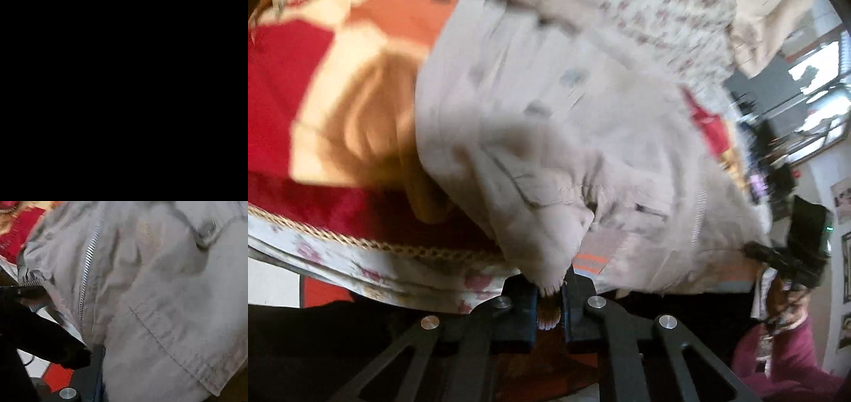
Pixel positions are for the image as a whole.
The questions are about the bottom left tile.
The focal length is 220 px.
the surface at (17, 223) z distance from camera (inches)	20.7
real distance the surface at (12, 207) to the surface at (120, 396) (inches)	29.7
closest to lens, the surface at (5, 247) or the surface at (120, 396)	surface at (120, 396)
